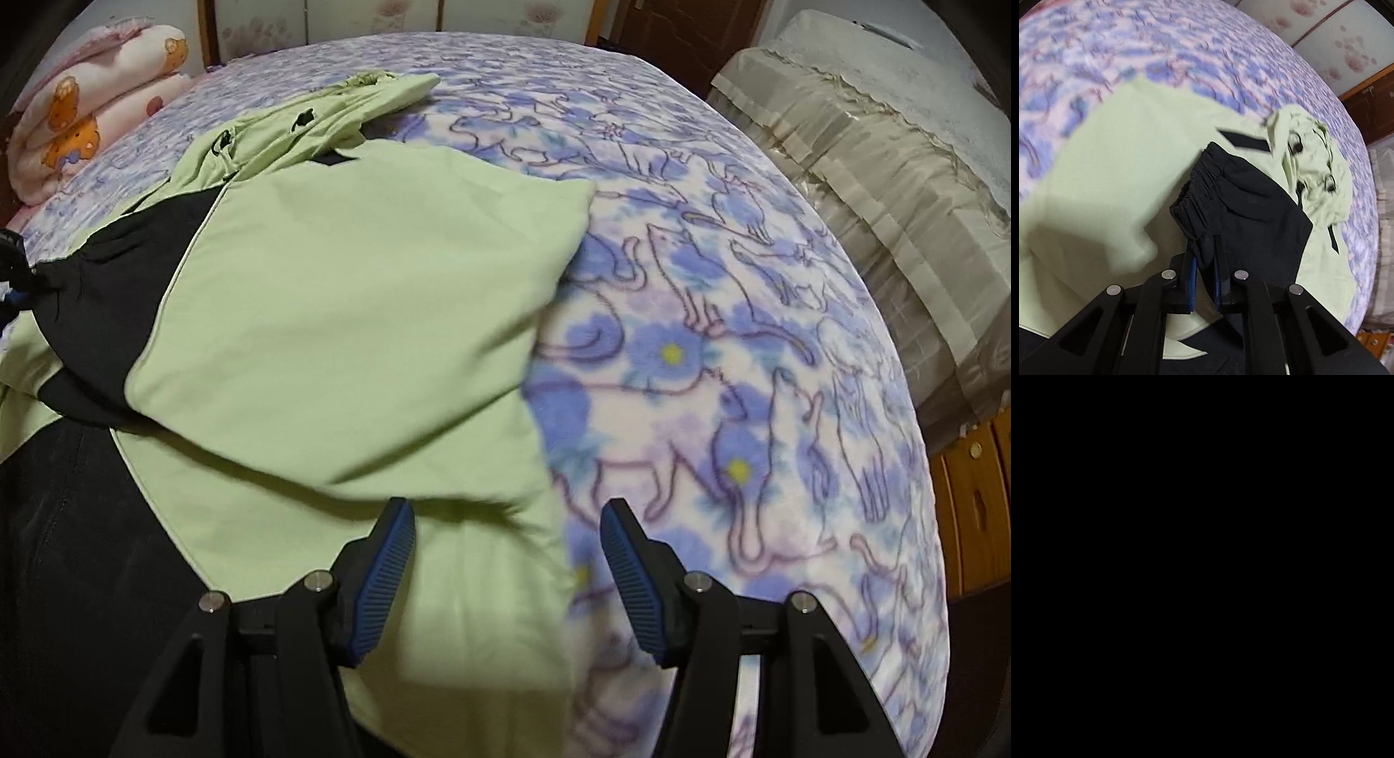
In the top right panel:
From pixel (1282, 59) to the light green jacket near (1109, 179) it is 0.750 m.
Measured from the camera, the farther of the black sleeve near (1247, 202) and the light green jacket near (1109, 179) is the black sleeve.
The distance between the camera and pixel (1282, 59) comes out to 0.531 m.
From the viewpoint of this photo, pixel (1188, 228) is 0.114 m away.
Looking through the camera, pixel (1320, 93) is about 0.637 m away.
The camera is separated from pixel (1151, 195) by 0.142 m.
